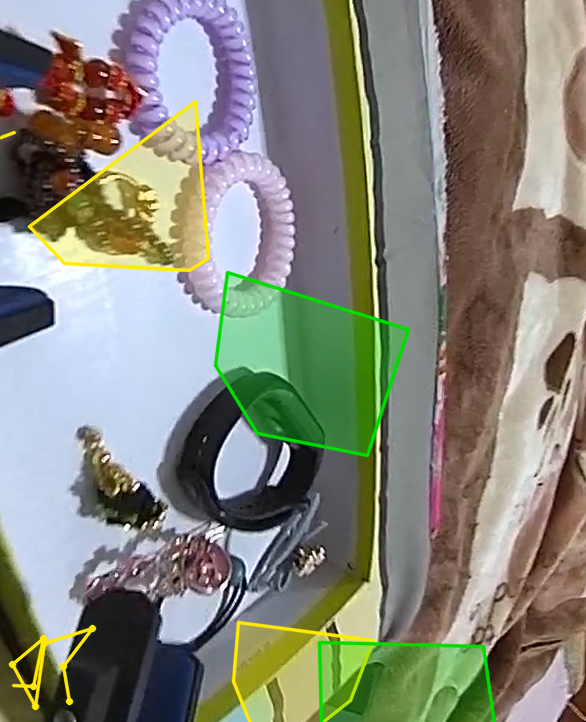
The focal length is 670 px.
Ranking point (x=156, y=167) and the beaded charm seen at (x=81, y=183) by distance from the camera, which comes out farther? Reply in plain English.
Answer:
Point (x=156, y=167), it's more distant.
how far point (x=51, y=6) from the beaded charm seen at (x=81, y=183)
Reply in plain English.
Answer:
That's roughly 2.0 inches.
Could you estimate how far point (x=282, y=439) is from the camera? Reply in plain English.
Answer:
Maybe 10.9 inches.
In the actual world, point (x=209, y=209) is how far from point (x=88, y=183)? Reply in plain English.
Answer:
The distance is about 2.2 inches.
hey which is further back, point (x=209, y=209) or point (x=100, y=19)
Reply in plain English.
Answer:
Point (x=209, y=209), it's more distant.
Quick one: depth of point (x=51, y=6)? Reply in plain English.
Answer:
The depth is 5.8 inches.
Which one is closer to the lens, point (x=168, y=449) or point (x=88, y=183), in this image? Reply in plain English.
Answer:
Point (x=88, y=183) is closer to the camera.
